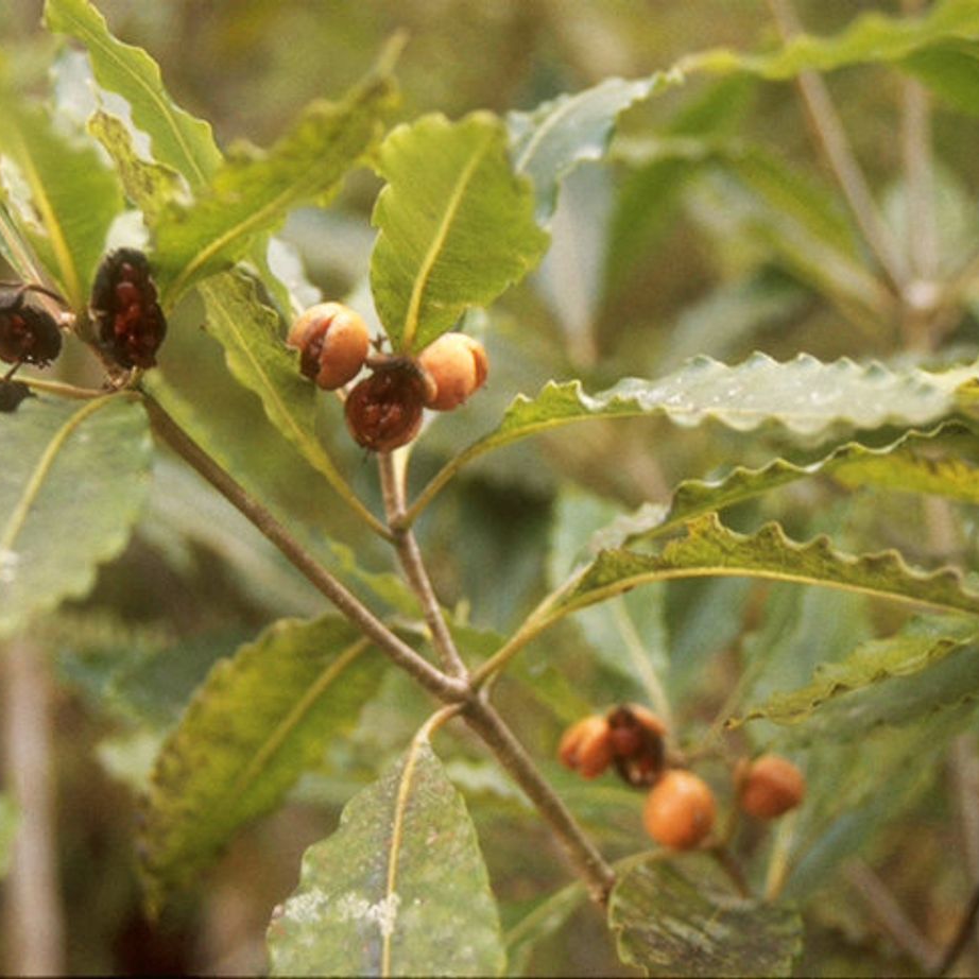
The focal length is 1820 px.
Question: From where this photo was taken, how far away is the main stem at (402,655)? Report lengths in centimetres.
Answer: 26.4 centimetres

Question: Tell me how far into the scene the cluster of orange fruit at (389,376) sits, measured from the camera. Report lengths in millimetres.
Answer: 260 millimetres

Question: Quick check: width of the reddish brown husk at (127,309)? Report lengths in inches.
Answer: 0.4 inches

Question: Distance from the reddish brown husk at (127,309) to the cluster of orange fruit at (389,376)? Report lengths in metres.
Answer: 0.041 metres

